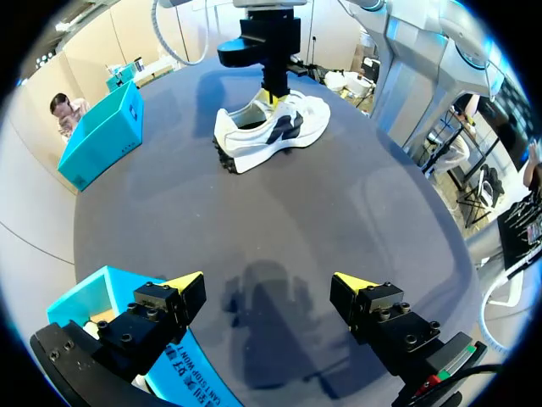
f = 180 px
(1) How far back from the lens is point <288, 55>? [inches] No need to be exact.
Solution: about 7 inches
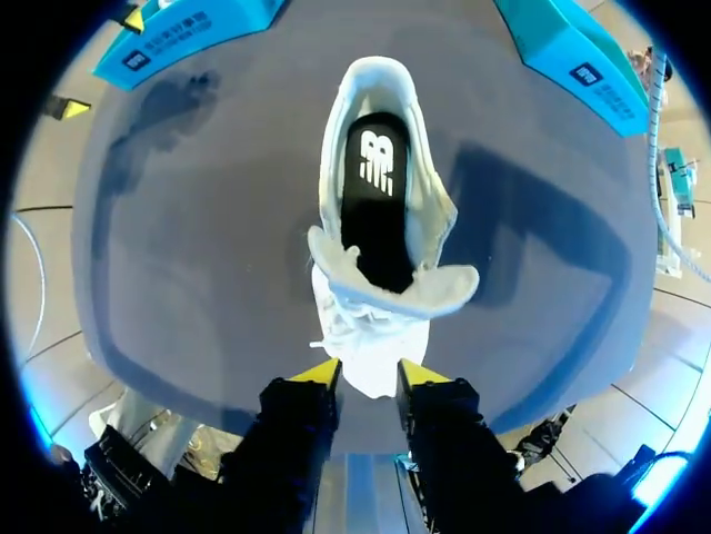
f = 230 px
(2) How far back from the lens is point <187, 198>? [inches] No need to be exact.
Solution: about 8 inches
